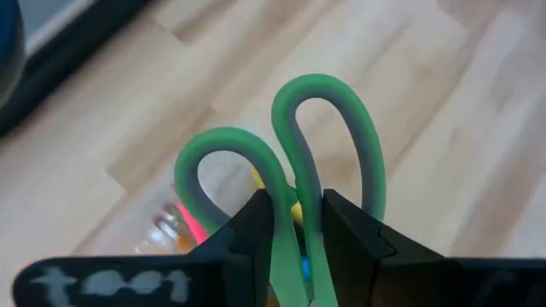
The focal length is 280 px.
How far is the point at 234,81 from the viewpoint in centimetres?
22.2

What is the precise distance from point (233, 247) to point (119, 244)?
170 millimetres

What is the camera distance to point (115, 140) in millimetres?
206

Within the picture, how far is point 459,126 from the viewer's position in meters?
0.24

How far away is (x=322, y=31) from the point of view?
237 millimetres

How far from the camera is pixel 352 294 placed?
0.248ft

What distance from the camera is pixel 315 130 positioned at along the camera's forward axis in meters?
0.22

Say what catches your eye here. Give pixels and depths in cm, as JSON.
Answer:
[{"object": "green-handled scissors", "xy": [309, 189], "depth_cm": 10.4}]

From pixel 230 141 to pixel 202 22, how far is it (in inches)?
6.68

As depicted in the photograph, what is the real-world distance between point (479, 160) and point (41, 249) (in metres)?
0.35

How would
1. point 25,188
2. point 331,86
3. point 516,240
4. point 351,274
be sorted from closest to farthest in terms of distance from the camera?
point 351,274 < point 331,86 < point 25,188 < point 516,240

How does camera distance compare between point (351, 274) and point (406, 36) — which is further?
point (406, 36)

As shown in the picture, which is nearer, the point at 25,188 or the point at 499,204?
the point at 25,188

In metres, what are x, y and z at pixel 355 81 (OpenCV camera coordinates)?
(0.068, -0.063, 0.233)

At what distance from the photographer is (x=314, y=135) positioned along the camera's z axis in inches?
8.76

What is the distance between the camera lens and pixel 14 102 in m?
0.19

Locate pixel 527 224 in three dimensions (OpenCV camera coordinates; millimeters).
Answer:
(213, 58, 230)

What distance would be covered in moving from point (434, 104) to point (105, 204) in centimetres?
27.5
